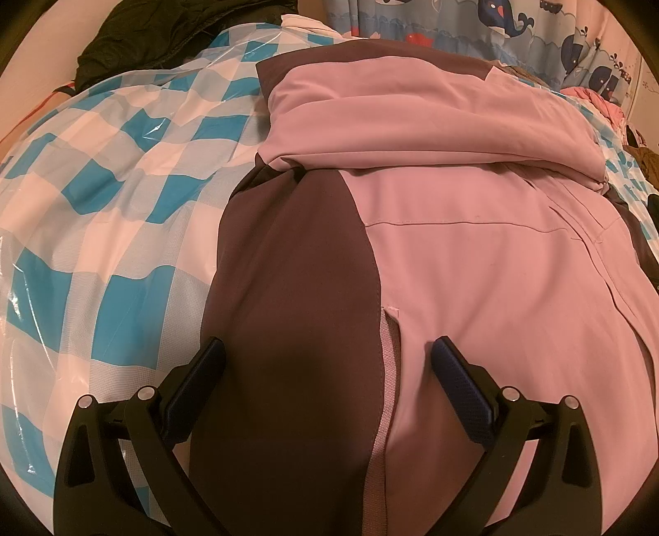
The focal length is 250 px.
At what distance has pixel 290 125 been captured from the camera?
0.545 ft

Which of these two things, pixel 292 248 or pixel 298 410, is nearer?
pixel 298 410

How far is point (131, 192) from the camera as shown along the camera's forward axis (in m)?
0.158

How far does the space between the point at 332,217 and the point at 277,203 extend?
0.036m

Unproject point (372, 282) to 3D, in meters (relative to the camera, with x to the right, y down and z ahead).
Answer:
(0.020, 0.006, 0.115)

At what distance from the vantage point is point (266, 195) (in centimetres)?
14.7

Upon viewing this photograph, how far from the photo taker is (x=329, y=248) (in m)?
0.124

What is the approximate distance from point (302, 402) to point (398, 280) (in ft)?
0.228

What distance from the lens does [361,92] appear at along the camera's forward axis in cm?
16.8

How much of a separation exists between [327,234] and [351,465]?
0.354ft

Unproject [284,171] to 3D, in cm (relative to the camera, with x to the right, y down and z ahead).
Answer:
(-3.0, -6.4, 15.9)

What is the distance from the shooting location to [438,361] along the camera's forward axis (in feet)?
0.312

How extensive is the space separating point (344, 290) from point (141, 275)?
12.2 cm

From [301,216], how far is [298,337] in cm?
6.6

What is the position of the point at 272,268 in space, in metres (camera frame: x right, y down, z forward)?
(-0.028, 0.000, 0.123)

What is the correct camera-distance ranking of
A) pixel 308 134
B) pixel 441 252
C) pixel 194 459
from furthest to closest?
pixel 308 134 → pixel 441 252 → pixel 194 459

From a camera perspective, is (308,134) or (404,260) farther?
(308,134)

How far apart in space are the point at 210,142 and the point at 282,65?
0.118 metres

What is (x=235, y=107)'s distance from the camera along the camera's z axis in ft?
0.818

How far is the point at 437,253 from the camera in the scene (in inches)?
4.94

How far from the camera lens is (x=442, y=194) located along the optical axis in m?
0.150

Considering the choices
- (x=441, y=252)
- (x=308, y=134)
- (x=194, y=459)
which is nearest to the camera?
(x=194, y=459)

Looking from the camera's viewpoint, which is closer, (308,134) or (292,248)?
(292,248)
